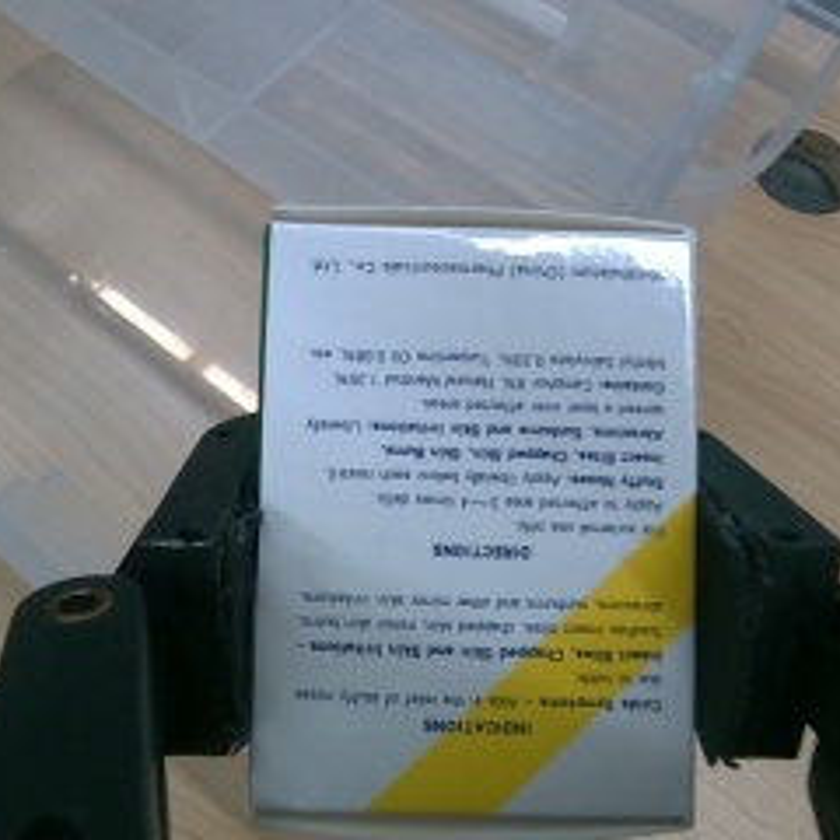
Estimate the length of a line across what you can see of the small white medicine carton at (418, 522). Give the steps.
True span ~ 4.6 cm
Edges: (263, 521), (690, 526)
Apparent span = sqrt((690 - 263)**2 + (526 - 521)**2) = 427 px
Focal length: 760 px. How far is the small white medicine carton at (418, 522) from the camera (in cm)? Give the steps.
Distance from the camera = focal length * true span / apparent span = 760 * 4.6 / 427 = 8.2 cm
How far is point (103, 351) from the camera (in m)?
0.31
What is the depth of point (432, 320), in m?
0.08
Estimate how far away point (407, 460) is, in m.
0.08
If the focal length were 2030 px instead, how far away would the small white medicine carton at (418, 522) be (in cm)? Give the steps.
Distance from the camera = focal length * true span / apparent span = 2030 * 4.6 / 427 = 21.9 cm
